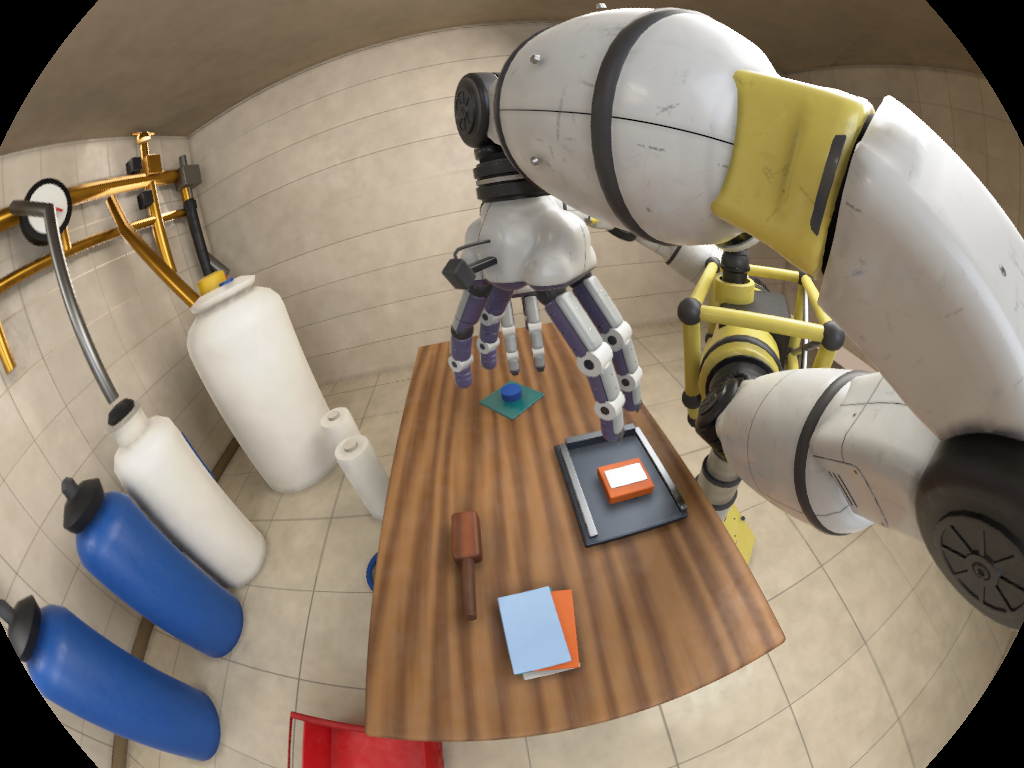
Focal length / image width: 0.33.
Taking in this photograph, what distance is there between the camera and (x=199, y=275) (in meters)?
1.862

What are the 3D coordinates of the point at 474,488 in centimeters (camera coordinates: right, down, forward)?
(-7.8, 21.7, 68.0)

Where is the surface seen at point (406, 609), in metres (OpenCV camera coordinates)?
(-0.175, 0.375, 0.461)

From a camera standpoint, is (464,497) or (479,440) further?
(479,440)

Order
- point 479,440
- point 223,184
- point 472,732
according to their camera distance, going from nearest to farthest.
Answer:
point 472,732, point 479,440, point 223,184

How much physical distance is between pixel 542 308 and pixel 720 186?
271.6cm

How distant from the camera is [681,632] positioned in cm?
36.5

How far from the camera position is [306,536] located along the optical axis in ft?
4.789

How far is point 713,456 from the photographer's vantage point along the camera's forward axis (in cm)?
90.2

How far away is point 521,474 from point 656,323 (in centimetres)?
273.5

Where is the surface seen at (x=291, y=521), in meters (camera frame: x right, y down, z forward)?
(-1.256, 0.783, 1.546)

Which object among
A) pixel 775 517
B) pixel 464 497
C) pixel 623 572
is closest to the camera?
pixel 623 572

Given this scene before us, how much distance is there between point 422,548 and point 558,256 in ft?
1.781

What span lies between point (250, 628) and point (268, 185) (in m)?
2.928

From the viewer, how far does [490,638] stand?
1.353ft

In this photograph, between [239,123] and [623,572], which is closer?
[623,572]

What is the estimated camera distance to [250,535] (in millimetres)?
1289

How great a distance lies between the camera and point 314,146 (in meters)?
1.791

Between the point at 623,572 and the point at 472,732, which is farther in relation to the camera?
the point at 623,572

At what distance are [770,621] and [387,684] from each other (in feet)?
1.951

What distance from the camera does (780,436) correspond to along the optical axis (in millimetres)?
235

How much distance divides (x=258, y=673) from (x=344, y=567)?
72.1 cm

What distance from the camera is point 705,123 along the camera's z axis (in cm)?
8.7
